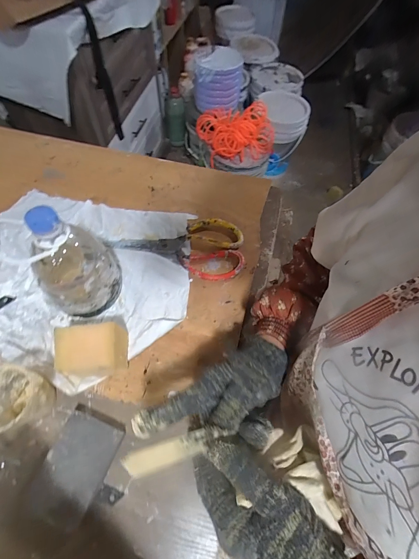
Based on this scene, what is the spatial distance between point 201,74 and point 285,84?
1.756 ft

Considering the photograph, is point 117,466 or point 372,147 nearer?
point 117,466

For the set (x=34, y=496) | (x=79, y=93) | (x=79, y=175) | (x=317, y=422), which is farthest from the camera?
(x=79, y=93)

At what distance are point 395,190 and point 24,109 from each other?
1260mm

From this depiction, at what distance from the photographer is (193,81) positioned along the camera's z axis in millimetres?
1584

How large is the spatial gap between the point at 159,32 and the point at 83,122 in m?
0.738

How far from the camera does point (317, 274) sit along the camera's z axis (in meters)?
0.352

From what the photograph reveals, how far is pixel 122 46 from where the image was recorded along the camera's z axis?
1.001 m

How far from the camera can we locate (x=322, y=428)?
0.234 meters

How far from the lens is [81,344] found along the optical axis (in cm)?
34.2

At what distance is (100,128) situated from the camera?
1205 mm

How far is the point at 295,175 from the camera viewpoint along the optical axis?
173.9 centimetres

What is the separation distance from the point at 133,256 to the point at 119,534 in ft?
1.165

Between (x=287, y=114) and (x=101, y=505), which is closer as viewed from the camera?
(x=101, y=505)

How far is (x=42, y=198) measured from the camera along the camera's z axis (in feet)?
1.696

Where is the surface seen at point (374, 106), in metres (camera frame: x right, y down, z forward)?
(1.027, -1.073, 1.726)

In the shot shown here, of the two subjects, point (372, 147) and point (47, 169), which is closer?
point (47, 169)

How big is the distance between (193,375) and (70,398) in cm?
16.2

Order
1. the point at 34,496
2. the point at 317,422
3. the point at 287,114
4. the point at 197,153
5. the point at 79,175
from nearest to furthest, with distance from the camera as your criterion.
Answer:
1. the point at 317,422
2. the point at 34,496
3. the point at 79,175
4. the point at 287,114
5. the point at 197,153

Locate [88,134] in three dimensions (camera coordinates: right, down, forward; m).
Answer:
(-0.528, -0.632, 1.208)

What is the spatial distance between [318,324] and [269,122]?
133.8cm

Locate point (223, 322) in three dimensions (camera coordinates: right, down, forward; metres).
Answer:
(0.021, 0.065, 0.422)

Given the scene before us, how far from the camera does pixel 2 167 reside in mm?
559
